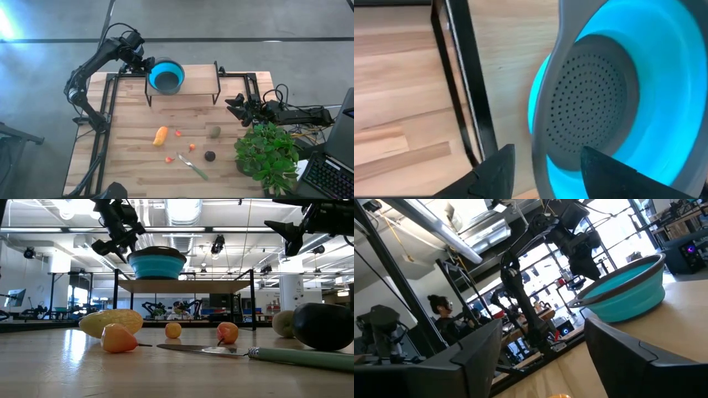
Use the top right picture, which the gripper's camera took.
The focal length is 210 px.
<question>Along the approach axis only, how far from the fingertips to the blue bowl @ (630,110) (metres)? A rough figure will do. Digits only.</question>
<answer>0.13</answer>
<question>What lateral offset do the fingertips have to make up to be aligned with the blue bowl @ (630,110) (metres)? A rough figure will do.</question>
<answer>right: 0.11</answer>
